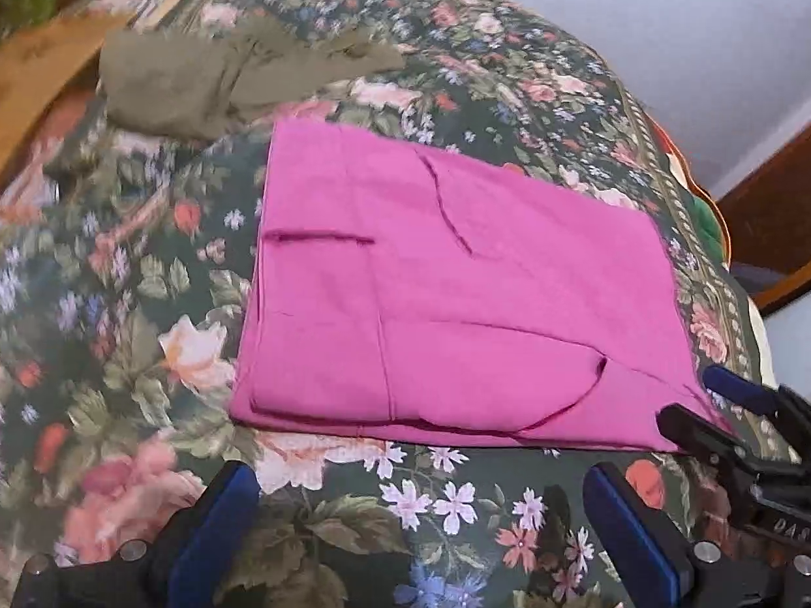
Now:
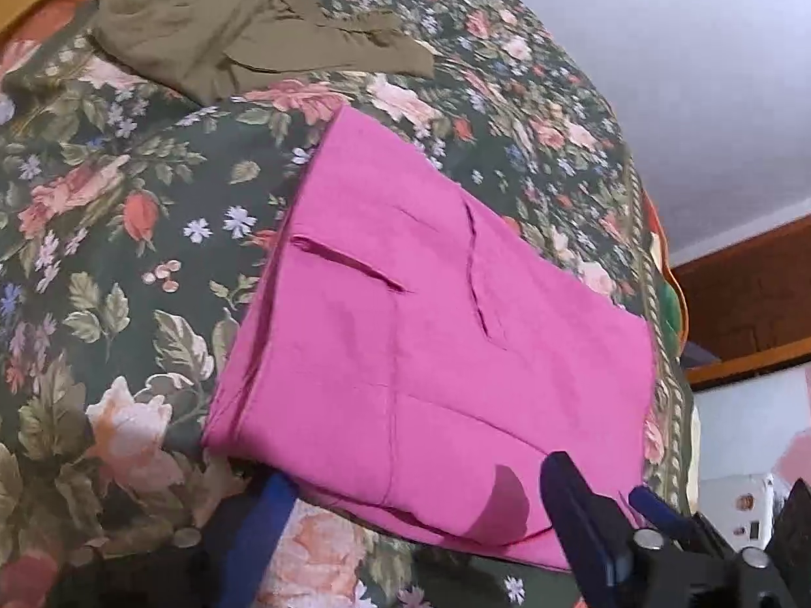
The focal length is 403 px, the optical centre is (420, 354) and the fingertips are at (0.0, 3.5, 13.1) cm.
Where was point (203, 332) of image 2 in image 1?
[247, 279]
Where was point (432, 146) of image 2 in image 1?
[421, 120]
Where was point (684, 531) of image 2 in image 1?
[768, 402]
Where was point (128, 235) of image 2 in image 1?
[180, 230]
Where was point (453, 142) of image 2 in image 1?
[439, 113]
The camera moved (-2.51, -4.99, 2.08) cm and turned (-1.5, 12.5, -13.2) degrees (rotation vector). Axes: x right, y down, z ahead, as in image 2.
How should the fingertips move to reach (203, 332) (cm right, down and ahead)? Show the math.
Match in image 1: (247, 279)
Lens distortion: too large to triangulate
Depth by eye ≈ 12.4 cm
Right of the camera ≈ -7.4 cm
Down from the camera ≈ -0.8 cm
Offset = (right, down, depth) - fingertips = (-7.4, -0.8, 12.4) - (0.0, 3.5, 13.1) = (-7.4, -4.3, -0.7) cm
Between the fingers? no
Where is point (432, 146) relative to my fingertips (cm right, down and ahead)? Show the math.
Match in image 1: (421, 120)
Lens distortion: too large to triangulate
Depth by eye ≈ 25.3 cm
Right of the camera ≈ 0.9 cm
Down from the camera ≈ -14.5 cm
Offset = (right, down, depth) - fingertips = (0.9, -14.5, 25.3) - (0.0, 3.5, 13.1) = (0.9, -18.0, 12.2) cm
Between the fingers? no
